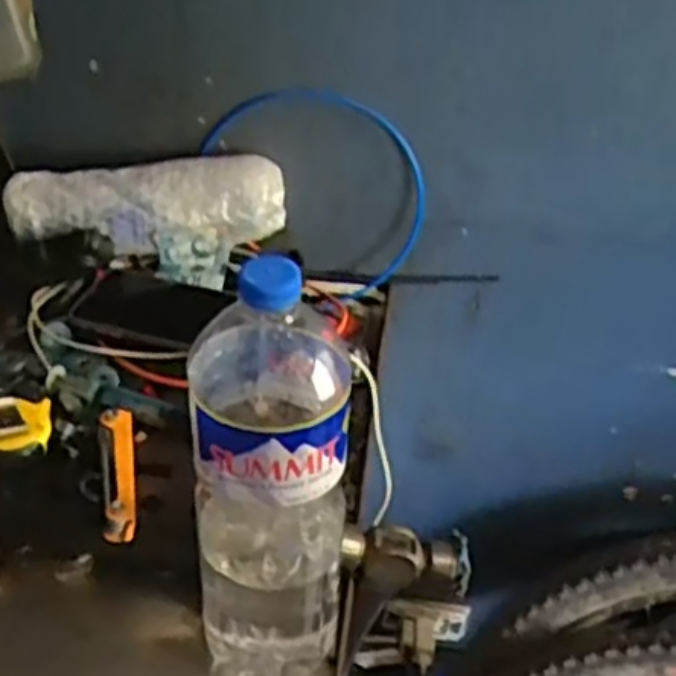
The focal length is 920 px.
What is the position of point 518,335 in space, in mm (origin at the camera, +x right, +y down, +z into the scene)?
(196, -3, 1001)

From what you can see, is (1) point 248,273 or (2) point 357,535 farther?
(2) point 357,535

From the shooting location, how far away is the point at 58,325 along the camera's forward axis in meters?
0.78

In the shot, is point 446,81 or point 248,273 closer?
point 248,273

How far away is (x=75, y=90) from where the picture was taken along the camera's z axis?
0.93 m

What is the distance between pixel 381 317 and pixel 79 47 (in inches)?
15.59

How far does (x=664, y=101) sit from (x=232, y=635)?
24.51 inches

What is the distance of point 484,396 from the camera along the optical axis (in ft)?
3.48

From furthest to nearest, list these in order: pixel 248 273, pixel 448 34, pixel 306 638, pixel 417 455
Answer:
1. pixel 417 455
2. pixel 448 34
3. pixel 306 638
4. pixel 248 273

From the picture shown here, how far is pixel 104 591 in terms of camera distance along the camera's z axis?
0.67 m

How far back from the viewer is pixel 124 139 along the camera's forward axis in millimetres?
937

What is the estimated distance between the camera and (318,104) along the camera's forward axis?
86.4cm

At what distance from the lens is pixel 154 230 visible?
0.84 m

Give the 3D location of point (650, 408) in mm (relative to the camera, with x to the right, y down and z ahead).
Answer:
(350, 79, 1030)

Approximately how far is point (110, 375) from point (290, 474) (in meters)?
0.31

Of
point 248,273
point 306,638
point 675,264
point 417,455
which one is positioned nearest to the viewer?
point 248,273

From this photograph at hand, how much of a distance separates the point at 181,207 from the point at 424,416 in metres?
0.40

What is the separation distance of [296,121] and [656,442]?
0.55 m

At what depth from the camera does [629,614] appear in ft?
3.43

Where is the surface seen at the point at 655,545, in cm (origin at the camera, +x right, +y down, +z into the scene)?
(35.3, 23.1, 102.9)

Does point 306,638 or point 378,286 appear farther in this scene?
point 378,286

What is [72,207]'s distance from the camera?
82.1 cm

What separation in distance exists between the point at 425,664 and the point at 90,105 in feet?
2.77
